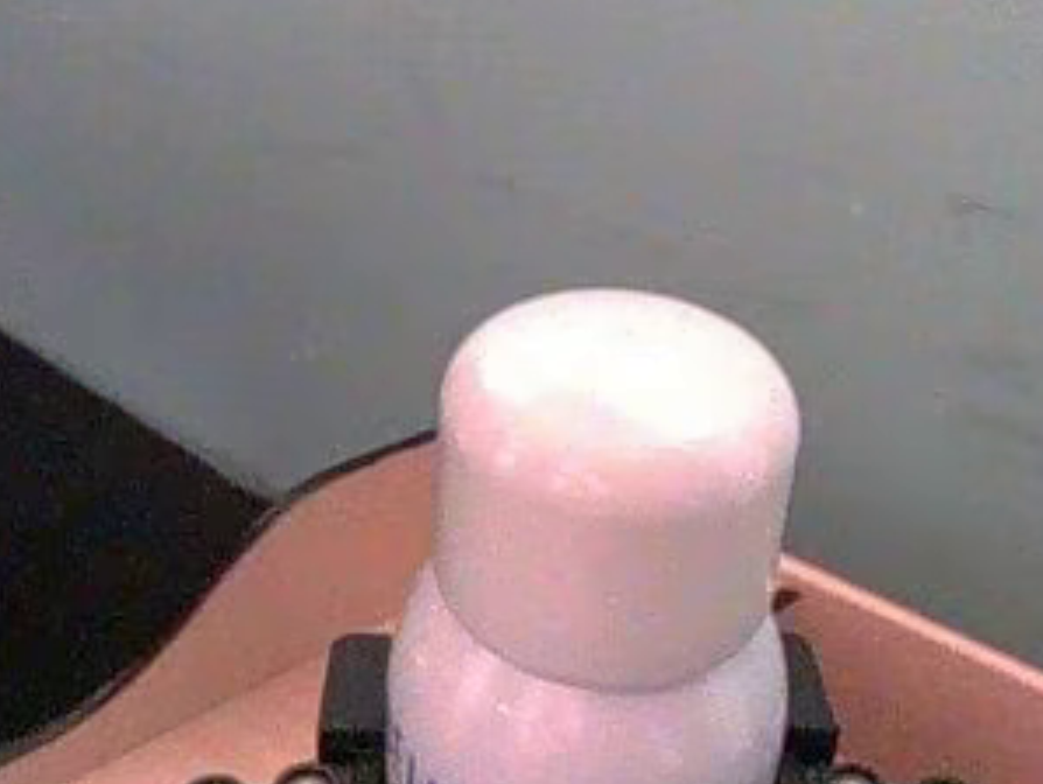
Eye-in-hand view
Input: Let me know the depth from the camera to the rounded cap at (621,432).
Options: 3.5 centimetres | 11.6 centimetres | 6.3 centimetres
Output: 11.6 centimetres
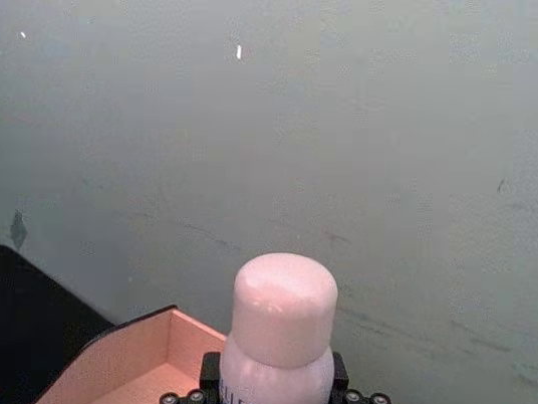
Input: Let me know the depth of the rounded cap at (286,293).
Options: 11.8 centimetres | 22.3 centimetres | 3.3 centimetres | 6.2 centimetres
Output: 11.8 centimetres
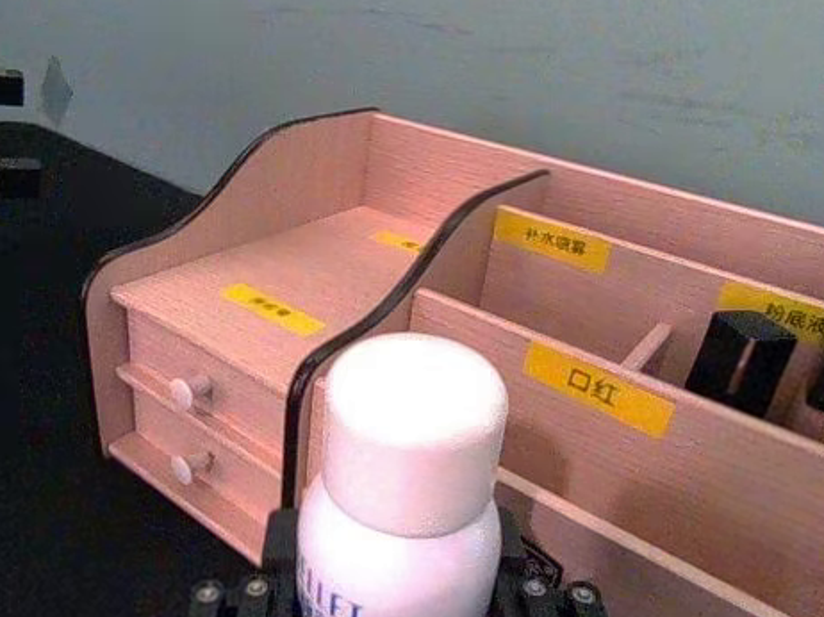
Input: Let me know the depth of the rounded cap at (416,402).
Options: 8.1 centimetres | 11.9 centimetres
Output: 11.9 centimetres
